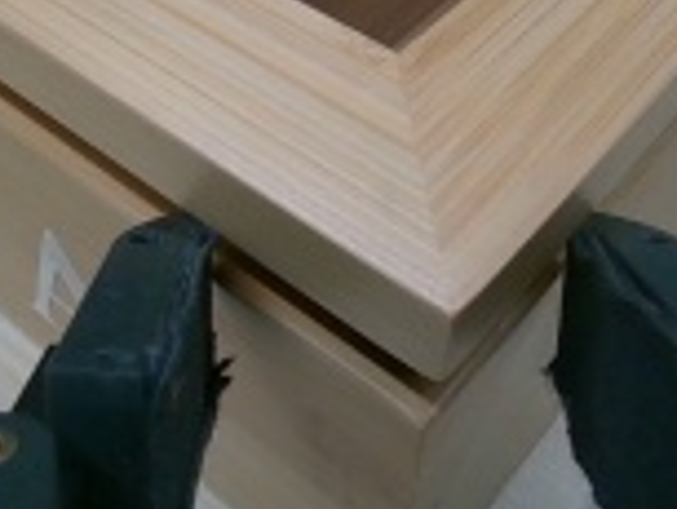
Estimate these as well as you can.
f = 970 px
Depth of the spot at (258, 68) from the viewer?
8.7 cm

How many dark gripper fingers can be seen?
Two gripper fingers

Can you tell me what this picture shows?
Two dark gripper fingers are positioned on either side of the corner of a light wooden box-like object, whose top piece has a mitred corner and a dark brown area inside its frame.

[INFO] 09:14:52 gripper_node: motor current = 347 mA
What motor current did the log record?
347 mA

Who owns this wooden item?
The photo can't tell me who owns it.

